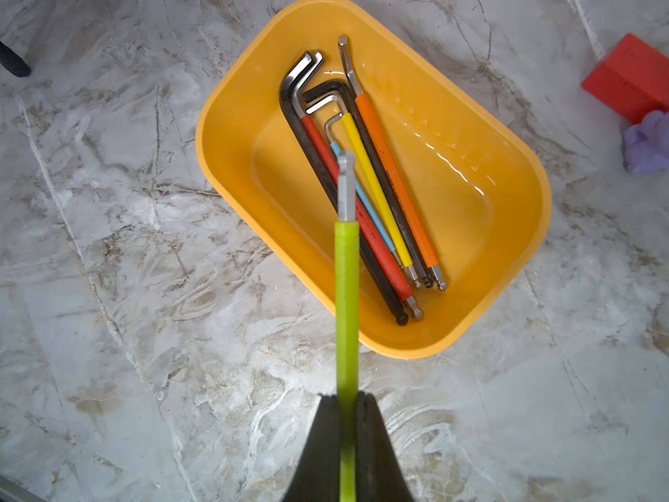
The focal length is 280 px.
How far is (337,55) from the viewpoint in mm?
253

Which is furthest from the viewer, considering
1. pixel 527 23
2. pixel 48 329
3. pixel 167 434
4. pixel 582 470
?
pixel 48 329

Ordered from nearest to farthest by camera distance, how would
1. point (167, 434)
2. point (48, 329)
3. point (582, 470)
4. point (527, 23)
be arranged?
1. point (582, 470)
2. point (527, 23)
3. point (167, 434)
4. point (48, 329)

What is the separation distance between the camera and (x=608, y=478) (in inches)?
8.28

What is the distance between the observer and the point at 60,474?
301 mm

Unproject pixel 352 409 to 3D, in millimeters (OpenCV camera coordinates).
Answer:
(6, 44, 85)

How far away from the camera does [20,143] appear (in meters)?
0.34

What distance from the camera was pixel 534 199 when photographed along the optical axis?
180 millimetres

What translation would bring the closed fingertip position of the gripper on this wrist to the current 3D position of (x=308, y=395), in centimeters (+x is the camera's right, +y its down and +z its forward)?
(-2.9, 7.3, 16.4)

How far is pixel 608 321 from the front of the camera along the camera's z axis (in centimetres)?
21.7

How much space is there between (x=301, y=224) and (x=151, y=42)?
256mm

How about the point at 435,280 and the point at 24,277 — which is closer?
the point at 435,280

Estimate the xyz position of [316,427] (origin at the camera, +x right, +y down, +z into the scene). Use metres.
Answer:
(-0.005, 0.046, 0.079)

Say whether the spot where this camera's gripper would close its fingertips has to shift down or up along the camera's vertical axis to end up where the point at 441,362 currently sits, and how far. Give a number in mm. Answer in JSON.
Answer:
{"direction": "down", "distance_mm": 40}

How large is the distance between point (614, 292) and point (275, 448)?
316 millimetres

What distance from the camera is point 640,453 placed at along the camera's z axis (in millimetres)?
207

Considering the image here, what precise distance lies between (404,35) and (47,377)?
48.5 centimetres

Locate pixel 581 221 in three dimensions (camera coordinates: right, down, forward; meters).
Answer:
(0.208, -0.023, 0.225)

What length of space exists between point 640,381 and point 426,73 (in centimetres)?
27.7

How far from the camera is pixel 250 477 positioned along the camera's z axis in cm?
26.4

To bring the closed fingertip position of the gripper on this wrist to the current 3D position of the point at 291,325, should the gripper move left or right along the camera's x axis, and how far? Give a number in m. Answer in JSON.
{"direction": "left", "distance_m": 0.045}

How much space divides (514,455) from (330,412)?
23.3 cm

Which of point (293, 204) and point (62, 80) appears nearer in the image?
point (293, 204)

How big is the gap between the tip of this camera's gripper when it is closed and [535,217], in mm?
167

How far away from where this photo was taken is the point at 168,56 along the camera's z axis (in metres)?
0.31

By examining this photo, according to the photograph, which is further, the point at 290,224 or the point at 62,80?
the point at 62,80

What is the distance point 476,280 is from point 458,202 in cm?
6.8
